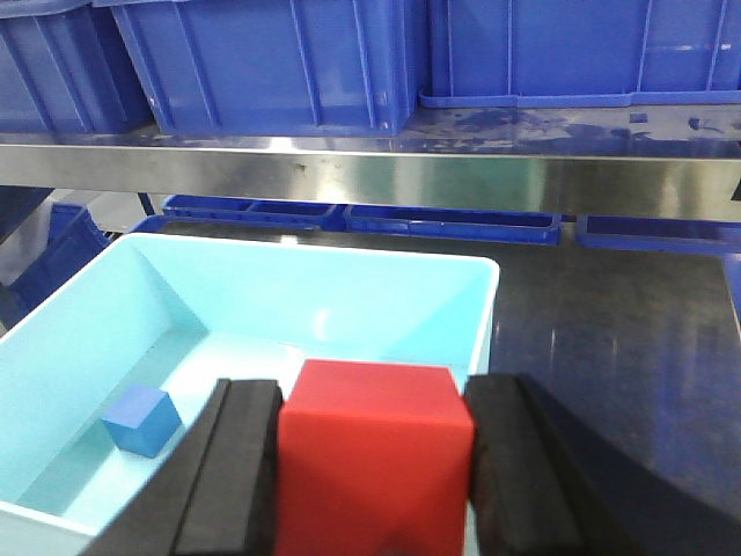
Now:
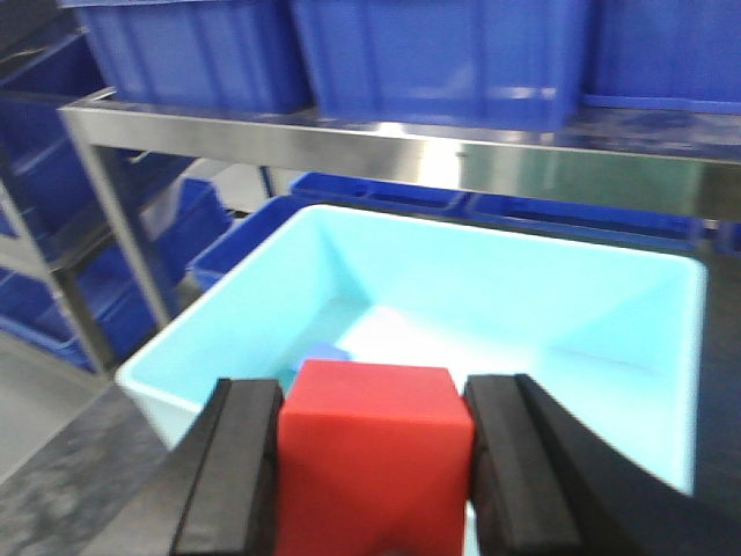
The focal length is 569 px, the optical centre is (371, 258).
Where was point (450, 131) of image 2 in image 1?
[287, 142]
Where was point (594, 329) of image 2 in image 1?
[423, 335]
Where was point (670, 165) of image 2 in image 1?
[492, 163]
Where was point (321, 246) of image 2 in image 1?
[143, 276]
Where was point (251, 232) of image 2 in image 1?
hidden
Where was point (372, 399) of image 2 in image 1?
on the gripper
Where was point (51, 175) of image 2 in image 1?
out of view
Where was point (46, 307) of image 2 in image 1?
out of view
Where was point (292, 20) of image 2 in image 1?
[118, 33]
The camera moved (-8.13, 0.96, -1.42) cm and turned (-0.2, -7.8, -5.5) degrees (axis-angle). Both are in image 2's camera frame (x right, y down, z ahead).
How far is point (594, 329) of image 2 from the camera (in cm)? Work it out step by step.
Same point in image 1: (423, 335)
Lens distortion: small
With the camera's turn undone = (423, 335) rotated by (0.2, 7.8, 5.5) degrees = (495, 343)
Disparity in x = 495 − 594 = -99 px
Pixels from centre = 495 − 371 = 124 px
Depth = (focal length × move right − pixels from centre × move ahead) / disparity = (569 × (-8.13) − 124 × (-1.42)) / (-99) = (-4625.97 − (-176.08)) / (-99) = -4449.89 / (-99) = 44.9 cm
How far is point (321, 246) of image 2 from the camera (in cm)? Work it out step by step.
Same point in image 1: (143, 276)
Lens distortion: small
With the camera's turn undone = (143, 276) rotated by (0.2, 7.8, 5.5) degrees = (228, 256)
Disparity in x = 228 − 321 = -93 px
Pixels from centre = 228 − 371 = -143 px
Depth = (focal length × move right − pixels from centre × move ahead) / disparity = (569 × (-8.13) − (-143) × (-1.42)) / (-93) = (-4625.97 − 203.06) / (-93) = -4829.03 / (-93) = 51.9 cm
